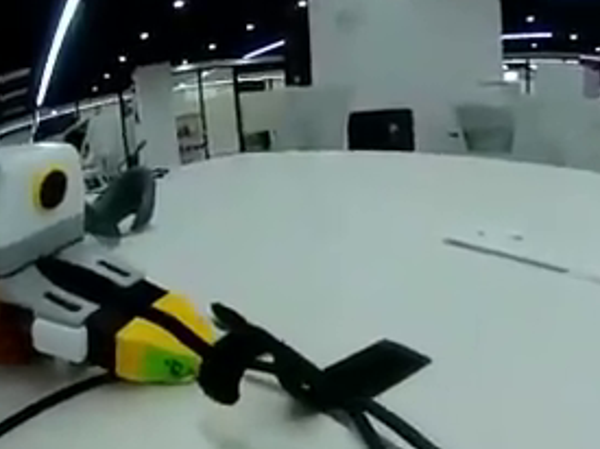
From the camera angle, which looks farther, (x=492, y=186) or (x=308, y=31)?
(x=308, y=31)

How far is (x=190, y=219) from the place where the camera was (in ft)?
2.065

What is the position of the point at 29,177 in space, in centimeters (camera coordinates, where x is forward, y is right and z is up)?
(22.6, -15.1, 3.5)

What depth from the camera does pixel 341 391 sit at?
18.6 cm

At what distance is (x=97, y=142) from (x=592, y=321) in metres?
6.607

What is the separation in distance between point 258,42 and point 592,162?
599.6 cm

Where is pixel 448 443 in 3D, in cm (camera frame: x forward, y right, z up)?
(14.9, 5.4, -8.1)

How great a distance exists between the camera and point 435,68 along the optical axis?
9.167 feet

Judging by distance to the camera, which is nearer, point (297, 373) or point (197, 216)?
point (297, 373)

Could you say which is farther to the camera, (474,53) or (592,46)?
(592,46)

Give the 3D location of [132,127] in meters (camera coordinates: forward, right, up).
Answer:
(6.049, -2.346, 1.436)

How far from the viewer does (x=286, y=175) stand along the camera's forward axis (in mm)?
910

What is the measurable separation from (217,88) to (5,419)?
21.383ft

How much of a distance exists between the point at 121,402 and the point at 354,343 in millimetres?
128

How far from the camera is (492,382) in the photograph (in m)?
0.182

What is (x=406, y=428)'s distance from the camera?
0.153 m

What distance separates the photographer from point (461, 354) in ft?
0.686

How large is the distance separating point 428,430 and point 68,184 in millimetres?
239

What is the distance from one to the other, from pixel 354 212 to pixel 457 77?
2754mm

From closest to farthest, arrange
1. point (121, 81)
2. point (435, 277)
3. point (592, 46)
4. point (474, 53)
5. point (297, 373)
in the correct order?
point (297, 373)
point (435, 277)
point (474, 53)
point (592, 46)
point (121, 81)

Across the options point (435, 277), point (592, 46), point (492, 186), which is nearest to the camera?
point (435, 277)

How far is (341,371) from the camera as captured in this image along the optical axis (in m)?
0.208

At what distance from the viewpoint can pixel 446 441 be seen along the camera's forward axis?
0.494ft
